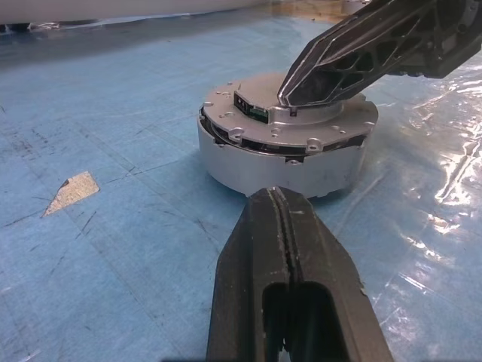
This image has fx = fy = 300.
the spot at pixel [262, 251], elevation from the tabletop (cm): 4.9
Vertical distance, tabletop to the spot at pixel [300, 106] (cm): 4.6
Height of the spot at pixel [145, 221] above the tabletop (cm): 0.0
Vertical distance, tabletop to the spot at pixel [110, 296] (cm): 0.0
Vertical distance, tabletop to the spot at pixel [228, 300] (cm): 4.6
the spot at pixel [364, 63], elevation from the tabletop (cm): 6.5
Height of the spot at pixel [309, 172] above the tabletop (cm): 2.3
